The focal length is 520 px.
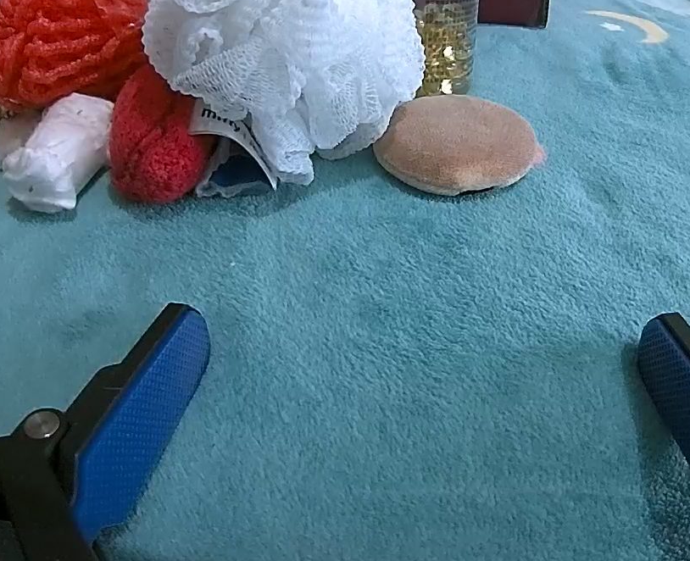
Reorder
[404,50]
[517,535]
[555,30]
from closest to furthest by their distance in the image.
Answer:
1. [517,535]
2. [404,50]
3. [555,30]

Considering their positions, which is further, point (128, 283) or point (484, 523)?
point (128, 283)

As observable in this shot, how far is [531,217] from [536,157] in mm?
34

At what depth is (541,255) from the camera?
131 mm

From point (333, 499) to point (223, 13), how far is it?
10.7 centimetres

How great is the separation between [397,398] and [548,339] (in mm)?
37

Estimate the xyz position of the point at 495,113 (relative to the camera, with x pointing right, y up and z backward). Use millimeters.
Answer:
(51, 56, -167)

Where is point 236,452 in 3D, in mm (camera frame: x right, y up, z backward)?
(-22, -34, -98)

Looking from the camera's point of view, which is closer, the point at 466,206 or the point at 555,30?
the point at 466,206

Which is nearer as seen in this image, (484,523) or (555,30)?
(484,523)

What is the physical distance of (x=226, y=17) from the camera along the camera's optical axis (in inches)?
4.35

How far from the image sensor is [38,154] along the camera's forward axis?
0.141 meters

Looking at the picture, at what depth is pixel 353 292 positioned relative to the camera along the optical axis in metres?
0.127

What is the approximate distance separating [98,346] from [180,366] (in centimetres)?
3.0

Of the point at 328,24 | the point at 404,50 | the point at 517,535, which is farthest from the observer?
the point at 404,50

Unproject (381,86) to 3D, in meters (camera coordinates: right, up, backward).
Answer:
(0.010, 0.053, -0.136)

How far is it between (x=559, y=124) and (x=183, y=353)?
15.6 centimetres

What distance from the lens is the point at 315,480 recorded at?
0.093 m

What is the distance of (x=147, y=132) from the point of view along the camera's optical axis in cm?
13.5

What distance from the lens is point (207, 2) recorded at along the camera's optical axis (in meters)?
0.109

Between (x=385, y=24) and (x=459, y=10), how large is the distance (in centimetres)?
7.1

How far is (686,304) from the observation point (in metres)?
0.113

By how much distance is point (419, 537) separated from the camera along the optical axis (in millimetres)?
84
